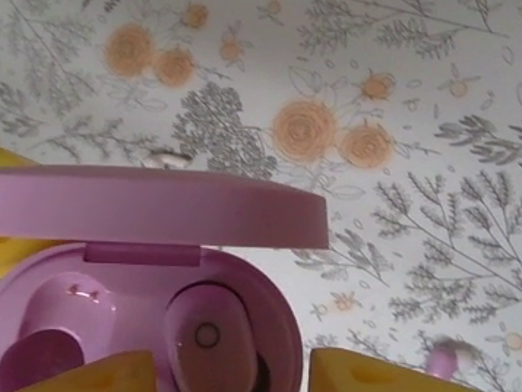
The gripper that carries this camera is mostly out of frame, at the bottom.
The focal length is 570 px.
the seated earbud at pixel <209, 356> lateral offset from the fingertips: 0.4 cm left
